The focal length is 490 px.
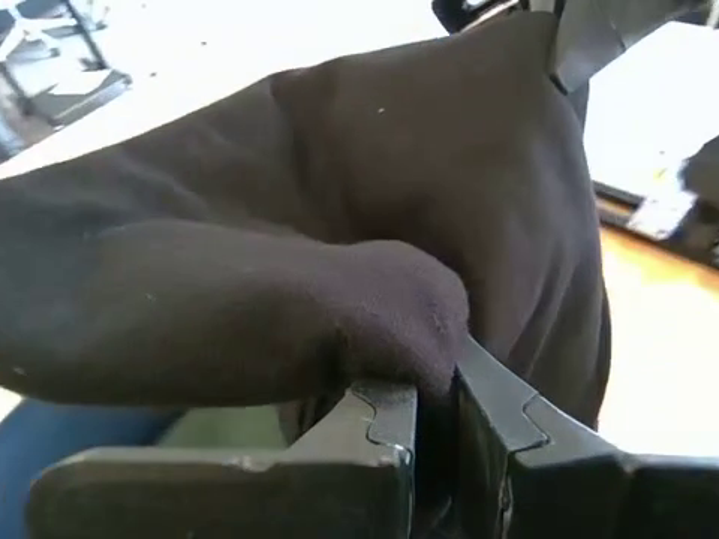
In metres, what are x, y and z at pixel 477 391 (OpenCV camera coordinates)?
(0.018, 0.019, 0.075)

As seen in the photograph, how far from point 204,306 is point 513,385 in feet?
0.215

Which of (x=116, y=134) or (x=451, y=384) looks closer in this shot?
(x=451, y=384)

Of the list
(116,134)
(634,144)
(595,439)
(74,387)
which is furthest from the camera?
(116,134)

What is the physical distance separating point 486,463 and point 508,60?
151 mm

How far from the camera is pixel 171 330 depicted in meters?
0.107

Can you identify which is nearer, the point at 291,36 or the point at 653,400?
the point at 653,400

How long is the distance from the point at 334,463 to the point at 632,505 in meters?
0.022

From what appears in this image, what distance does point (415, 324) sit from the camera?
89 mm

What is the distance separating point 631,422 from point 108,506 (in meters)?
0.583

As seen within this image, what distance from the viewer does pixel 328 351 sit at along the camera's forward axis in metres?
0.094

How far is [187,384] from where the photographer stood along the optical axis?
107 mm

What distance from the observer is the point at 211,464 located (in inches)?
1.41

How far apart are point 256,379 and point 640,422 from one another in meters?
0.535

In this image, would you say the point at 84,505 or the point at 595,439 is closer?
the point at 84,505

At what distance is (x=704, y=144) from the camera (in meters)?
0.553

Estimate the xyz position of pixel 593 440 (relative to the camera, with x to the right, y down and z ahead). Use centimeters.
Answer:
(3.0, 2.2, 6.0)

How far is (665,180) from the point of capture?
73.8 centimetres

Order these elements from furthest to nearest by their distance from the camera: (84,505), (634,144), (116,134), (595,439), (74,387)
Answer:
(116,134), (634,144), (74,387), (595,439), (84,505)

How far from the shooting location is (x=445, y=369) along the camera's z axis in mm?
84

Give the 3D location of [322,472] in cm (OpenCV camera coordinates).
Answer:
(-0.3, 1.5, 3.5)

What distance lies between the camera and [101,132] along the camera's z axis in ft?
3.562

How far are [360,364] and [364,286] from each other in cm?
1.6
